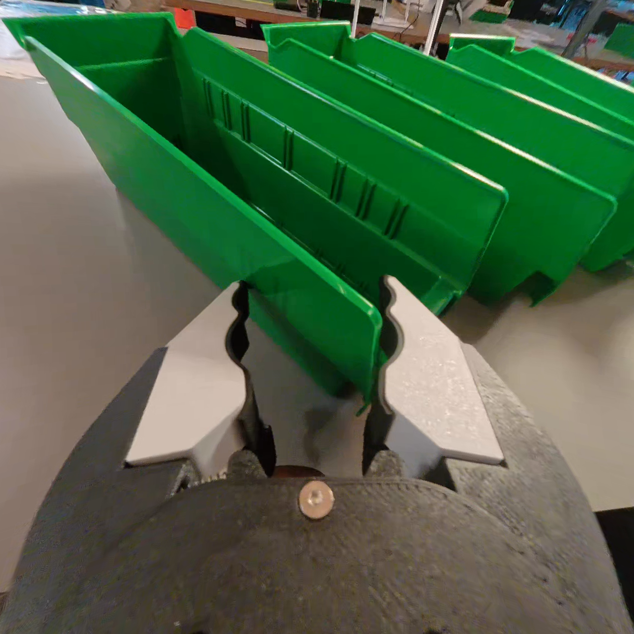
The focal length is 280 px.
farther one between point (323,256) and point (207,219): point (323,256)
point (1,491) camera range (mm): 126
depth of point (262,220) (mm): 105
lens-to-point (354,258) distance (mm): 196
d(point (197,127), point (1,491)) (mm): 271
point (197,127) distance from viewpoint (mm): 240
